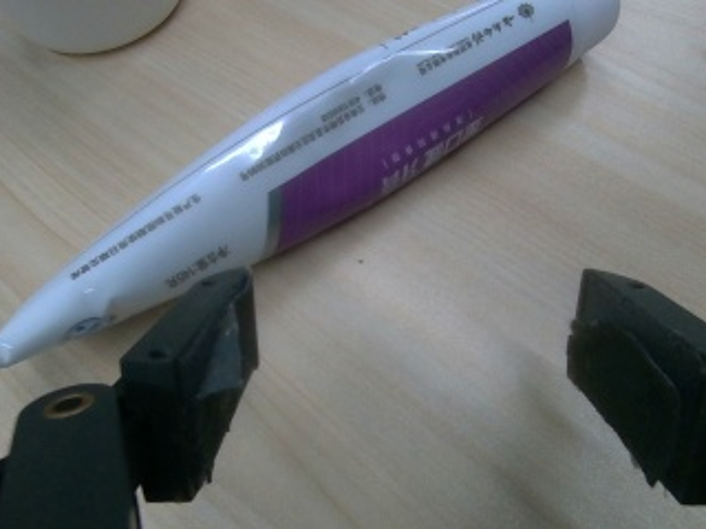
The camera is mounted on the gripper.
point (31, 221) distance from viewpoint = 158 mm
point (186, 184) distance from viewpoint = 115 mm
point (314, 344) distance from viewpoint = 130 mm
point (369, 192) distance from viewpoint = 134 mm
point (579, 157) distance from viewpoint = 148 mm
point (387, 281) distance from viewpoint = 136 mm
